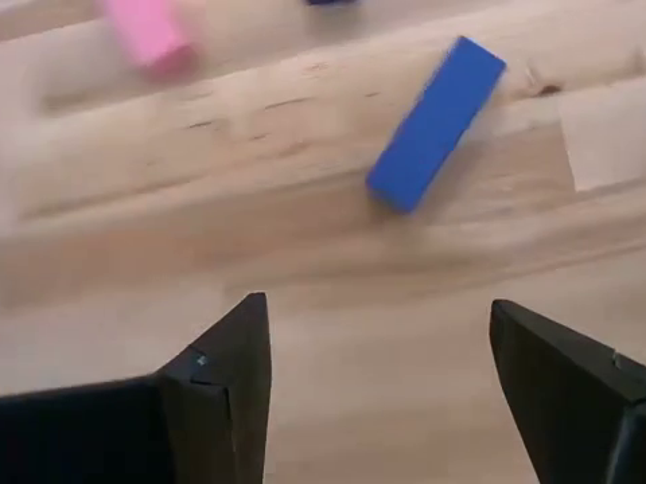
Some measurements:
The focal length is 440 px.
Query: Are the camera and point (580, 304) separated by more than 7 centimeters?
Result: Yes
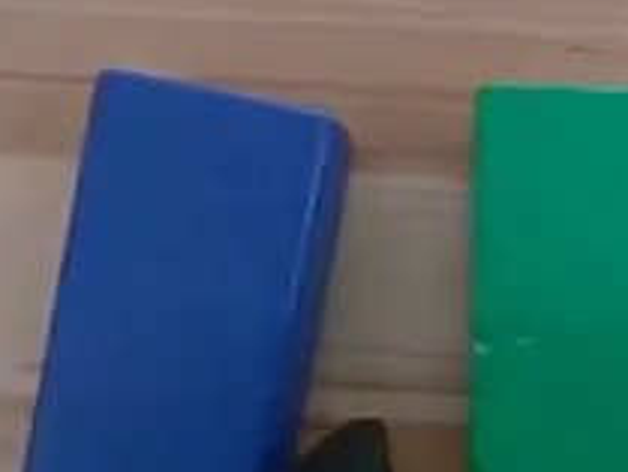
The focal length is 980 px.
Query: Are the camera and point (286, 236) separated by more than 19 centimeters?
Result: No
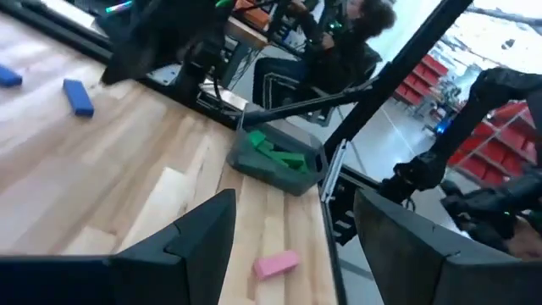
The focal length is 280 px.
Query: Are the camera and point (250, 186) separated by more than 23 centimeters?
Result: Yes
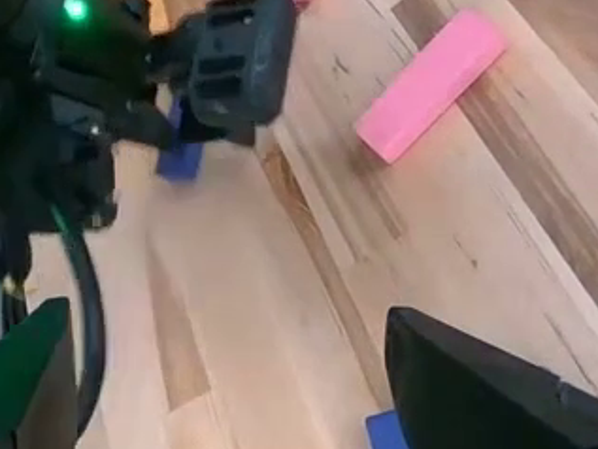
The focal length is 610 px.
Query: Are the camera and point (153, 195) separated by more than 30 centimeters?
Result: Yes
